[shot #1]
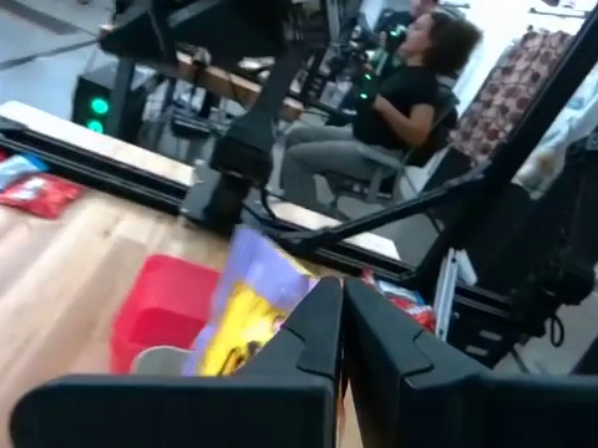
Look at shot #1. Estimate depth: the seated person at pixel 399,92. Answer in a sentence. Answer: The depth of the seated person at pixel 399,92 is 189.9 centimetres.
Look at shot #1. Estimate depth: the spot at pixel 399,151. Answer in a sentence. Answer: In camera coordinates, the spot at pixel 399,151 has a depth of 205.5 centimetres.
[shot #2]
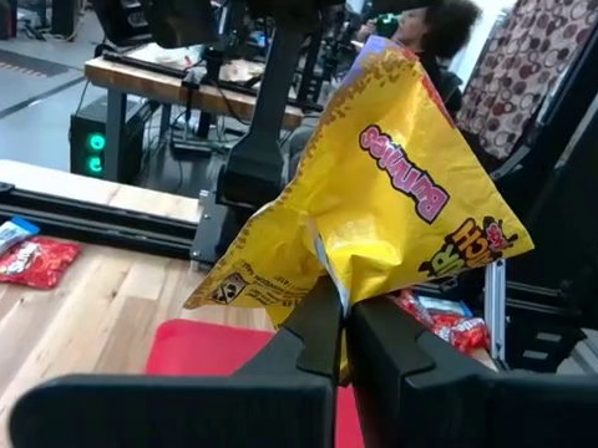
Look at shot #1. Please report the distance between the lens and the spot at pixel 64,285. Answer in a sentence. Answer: The scene depth at the spot at pixel 64,285 is 43.3 centimetres.
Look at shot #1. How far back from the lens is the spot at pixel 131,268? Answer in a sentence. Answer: Along the camera's viewing axis, the spot at pixel 131,268 is 49.3 centimetres out.
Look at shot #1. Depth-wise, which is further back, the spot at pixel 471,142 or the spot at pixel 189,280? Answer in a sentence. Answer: Between the spot at pixel 471,142 and the spot at pixel 189,280, the more distant from the lens is the spot at pixel 471,142.
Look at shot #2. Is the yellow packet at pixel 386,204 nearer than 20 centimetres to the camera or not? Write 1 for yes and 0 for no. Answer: 1
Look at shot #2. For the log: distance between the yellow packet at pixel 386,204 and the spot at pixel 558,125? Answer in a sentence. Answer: The 3D distance between the yellow packet at pixel 386,204 and the spot at pixel 558,125 comes to 52.0 centimetres.
